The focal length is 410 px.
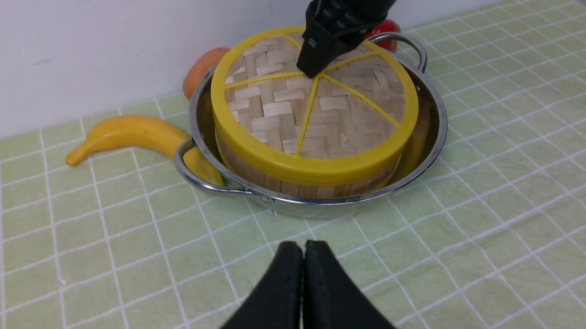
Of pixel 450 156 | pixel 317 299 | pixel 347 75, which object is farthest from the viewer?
pixel 450 156

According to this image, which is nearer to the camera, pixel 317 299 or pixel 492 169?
pixel 317 299

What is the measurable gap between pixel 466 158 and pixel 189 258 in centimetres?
34.2

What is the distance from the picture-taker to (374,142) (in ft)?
1.308

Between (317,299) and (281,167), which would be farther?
(281,167)

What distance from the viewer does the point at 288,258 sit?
0.335ft

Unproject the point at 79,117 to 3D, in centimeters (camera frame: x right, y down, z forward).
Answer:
(-27.5, -6.7, 53.0)

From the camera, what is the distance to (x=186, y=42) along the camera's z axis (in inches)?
20.83

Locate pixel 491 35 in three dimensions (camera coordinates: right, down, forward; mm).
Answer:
(326, -224, 692)

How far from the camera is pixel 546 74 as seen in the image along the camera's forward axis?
0.626 meters

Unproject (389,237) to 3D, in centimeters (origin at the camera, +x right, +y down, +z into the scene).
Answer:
(9.7, 7.0, 42.5)

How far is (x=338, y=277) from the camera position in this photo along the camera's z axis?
9.3cm

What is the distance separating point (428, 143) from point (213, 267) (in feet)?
0.825

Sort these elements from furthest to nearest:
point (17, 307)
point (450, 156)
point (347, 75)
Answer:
point (450, 156) → point (347, 75) → point (17, 307)

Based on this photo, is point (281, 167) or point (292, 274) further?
point (281, 167)

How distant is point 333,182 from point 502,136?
278 mm

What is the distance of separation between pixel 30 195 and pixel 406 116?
1.340ft

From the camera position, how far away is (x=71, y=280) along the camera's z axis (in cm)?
38.4

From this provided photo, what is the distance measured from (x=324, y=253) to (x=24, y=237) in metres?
0.416

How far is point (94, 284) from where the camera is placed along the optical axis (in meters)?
0.382

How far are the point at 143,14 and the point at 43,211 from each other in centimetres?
24.4

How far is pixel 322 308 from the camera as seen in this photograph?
0.081 metres

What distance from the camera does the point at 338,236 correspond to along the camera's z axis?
0.424 meters
